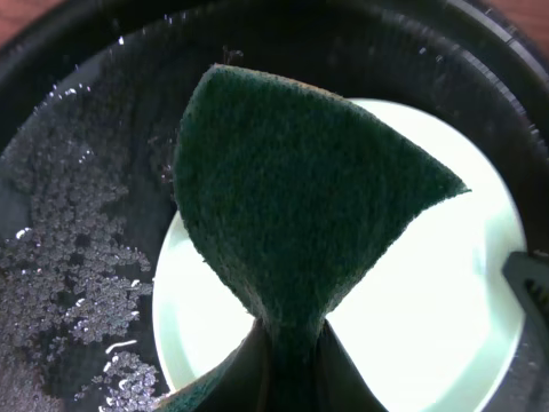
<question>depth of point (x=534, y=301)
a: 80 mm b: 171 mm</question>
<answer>b</answer>
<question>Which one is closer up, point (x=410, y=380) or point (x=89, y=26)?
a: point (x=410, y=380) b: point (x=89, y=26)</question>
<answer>b</answer>
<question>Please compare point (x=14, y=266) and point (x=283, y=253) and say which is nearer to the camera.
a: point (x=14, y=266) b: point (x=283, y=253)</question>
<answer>b</answer>
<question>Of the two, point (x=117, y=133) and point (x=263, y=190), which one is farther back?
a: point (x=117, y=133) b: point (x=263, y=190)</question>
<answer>a</answer>
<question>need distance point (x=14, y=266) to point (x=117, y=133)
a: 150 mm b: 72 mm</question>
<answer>b</answer>
